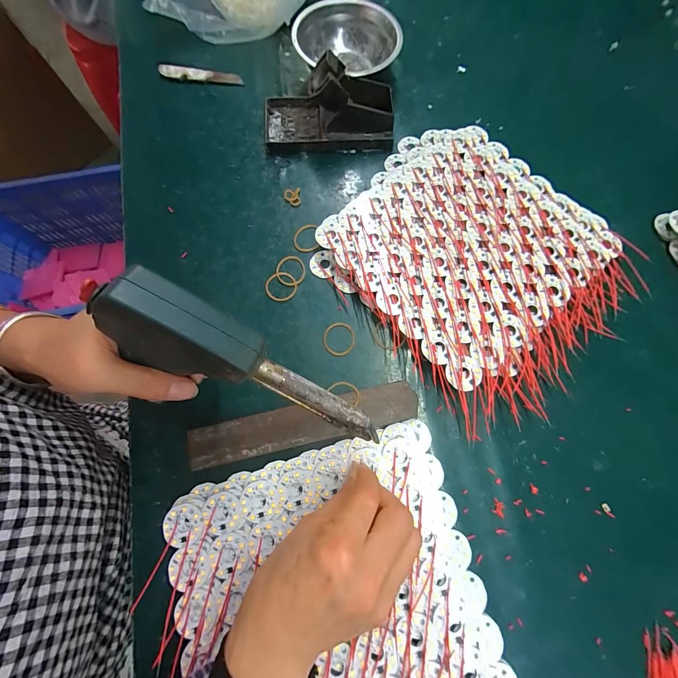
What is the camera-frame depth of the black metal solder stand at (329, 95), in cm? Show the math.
Edge pixels: (265, 102), (392, 102)
Real span across the view ≈ 14.2 cm
Span in pixels = 392 - 265 = 127 px
Focal length ≈ 310 px
Distance from the camera = focal length * real span / span in pixels = 310 * 14.2 / 127 = 34.7 cm
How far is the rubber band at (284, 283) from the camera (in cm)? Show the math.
Edge pixels: (264, 286), (298, 286)
Real span across the view ≈ 3.5 cm
Span in pixels = 298 - 264 = 34 px
Distance from the camera = focal length * real span / span in pixels = 310 * 3.5 / 34 = 31.9 cm
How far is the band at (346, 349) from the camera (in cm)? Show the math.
Edge pixels: (339, 321), (339, 357)
Real span across the view ≈ 3.5 cm
Span in pixels = 357 - 321 = 36 px
Distance from the camera = focal length * real span / span in pixels = 310 * 3.5 / 36 = 30.1 cm
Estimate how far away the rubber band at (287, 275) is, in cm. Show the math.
Edge pixels: (290, 255), (290, 286)
Real span across the view ≈ 3.2 cm
Span in pixels = 286 - 255 = 31 px
Distance from the camera = focal length * real span / span in pixels = 310 * 3.2 / 31 = 32.0 cm
